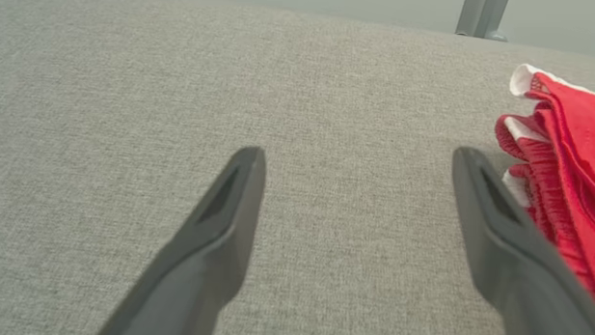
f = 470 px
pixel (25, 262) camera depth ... 188mm
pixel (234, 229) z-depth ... 88mm
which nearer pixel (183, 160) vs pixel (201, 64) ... pixel (183, 160)
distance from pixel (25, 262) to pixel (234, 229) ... 136mm
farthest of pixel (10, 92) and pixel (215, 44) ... pixel (215, 44)
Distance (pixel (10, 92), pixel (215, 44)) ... 121mm
